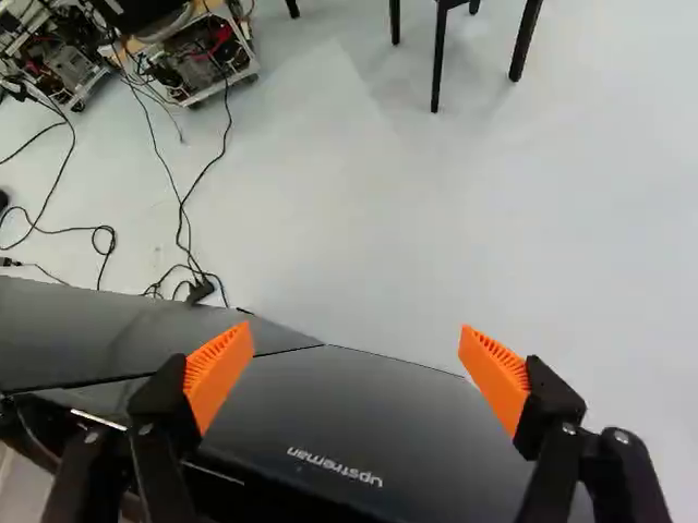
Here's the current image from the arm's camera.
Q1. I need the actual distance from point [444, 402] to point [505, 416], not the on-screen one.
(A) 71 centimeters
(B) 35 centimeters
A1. B

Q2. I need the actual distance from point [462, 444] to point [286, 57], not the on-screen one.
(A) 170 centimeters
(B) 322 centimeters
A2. A

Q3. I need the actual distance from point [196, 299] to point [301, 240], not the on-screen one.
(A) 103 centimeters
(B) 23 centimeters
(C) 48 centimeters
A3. C

